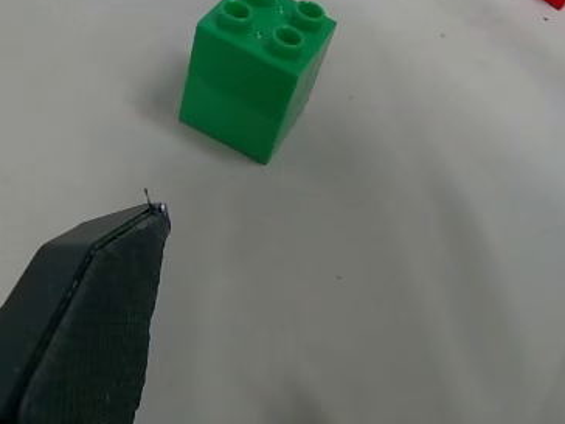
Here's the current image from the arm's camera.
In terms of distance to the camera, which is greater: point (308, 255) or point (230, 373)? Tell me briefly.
point (308, 255)
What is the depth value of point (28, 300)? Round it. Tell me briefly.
I'd say 0.07 m.
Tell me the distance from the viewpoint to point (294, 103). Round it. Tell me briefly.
I'd say 0.17 m.
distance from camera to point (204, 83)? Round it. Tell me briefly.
Looks like 0.17 m.
